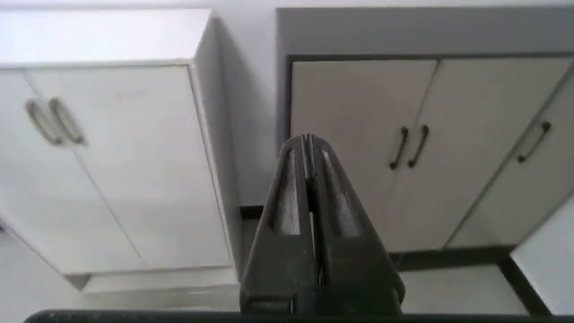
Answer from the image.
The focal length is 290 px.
> What's the distance to the point at column 364, row 188 from the camera position? Report lengths in m.
About 0.706 m
